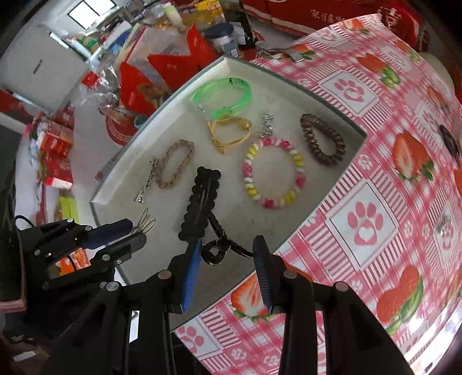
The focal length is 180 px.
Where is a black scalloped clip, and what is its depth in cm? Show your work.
Pixel: (204, 193)
Edges: (189, 202), (212, 209)
Size in the image = √((212 − 189)² + (209 − 202)²) = 24 px
Real size ≈ 2.6 cm
Distance from the camera = focal length × real size / size in the image = 180 × 2.6 / 24 = 19.5 cm
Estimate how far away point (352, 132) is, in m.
0.135
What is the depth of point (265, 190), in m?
0.172
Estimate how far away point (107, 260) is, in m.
0.114
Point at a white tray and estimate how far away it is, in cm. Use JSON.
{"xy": [242, 219], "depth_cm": 17.4}
